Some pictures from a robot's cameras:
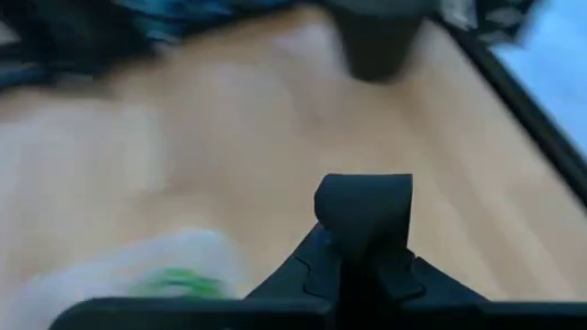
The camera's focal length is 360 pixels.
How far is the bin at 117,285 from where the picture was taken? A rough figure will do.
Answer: I'd estimate 29cm.
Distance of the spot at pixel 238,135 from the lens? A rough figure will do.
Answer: It's roughly 35cm from the lens.
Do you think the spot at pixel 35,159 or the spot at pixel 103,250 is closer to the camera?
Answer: Pretty sure it's the spot at pixel 103,250.
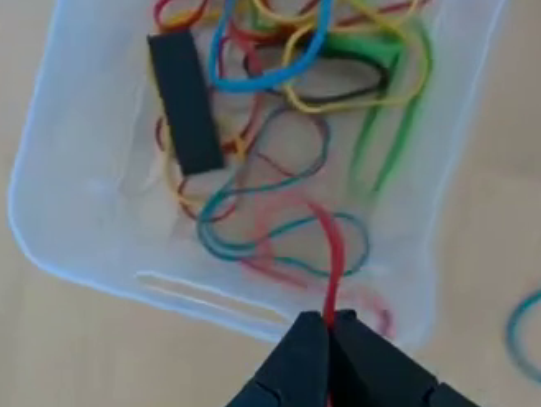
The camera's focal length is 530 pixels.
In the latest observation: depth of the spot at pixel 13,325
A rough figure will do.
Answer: Close to 24cm.
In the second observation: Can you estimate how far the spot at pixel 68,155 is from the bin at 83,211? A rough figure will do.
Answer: roughly 3cm
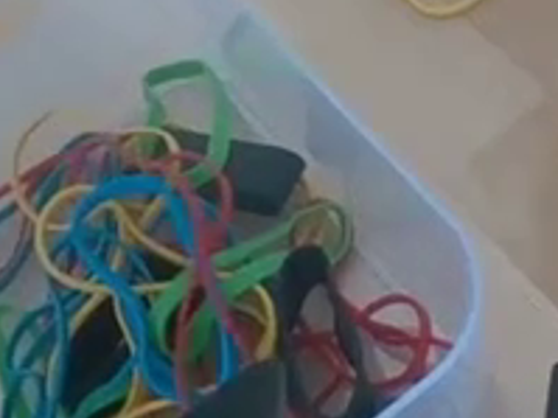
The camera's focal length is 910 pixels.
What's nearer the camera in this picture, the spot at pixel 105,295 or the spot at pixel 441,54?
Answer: The spot at pixel 105,295 sits closer.
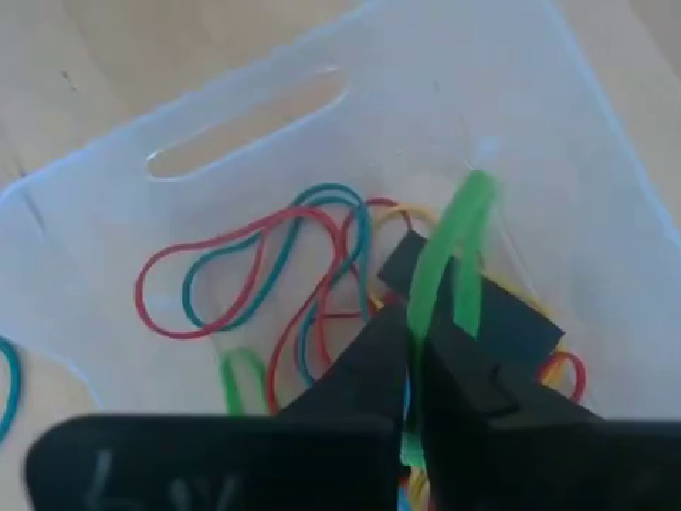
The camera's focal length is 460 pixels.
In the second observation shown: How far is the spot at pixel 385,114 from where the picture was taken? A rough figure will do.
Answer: Approximately 24cm.
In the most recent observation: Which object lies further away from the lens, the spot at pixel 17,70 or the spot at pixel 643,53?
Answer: The spot at pixel 17,70 sits farther back.
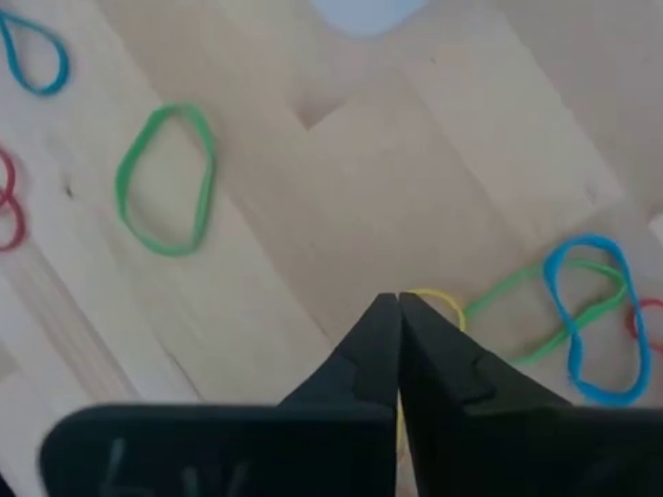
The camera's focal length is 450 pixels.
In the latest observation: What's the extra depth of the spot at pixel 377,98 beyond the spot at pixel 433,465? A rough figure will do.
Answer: It's 12cm deeper.
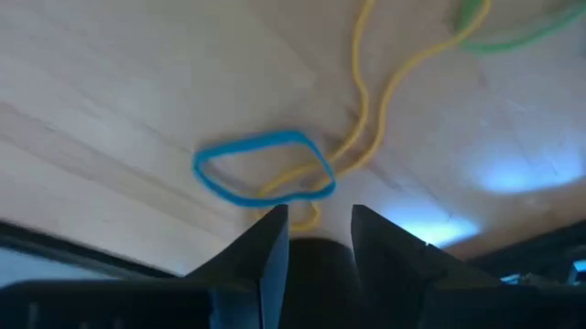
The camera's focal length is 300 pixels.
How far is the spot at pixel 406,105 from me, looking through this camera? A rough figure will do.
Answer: Estimated at 12cm.
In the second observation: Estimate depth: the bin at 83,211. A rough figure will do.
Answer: It's 24cm away.
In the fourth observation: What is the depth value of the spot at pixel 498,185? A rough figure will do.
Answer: Close to 17cm.
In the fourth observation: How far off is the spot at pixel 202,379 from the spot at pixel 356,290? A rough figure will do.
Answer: It's about 7cm.
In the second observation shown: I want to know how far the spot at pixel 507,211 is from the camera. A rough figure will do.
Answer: I'd estimate 25cm.
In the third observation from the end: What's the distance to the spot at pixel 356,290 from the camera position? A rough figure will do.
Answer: The camera is 17cm from the spot at pixel 356,290.
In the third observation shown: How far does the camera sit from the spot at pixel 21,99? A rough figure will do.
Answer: It's 37cm away.
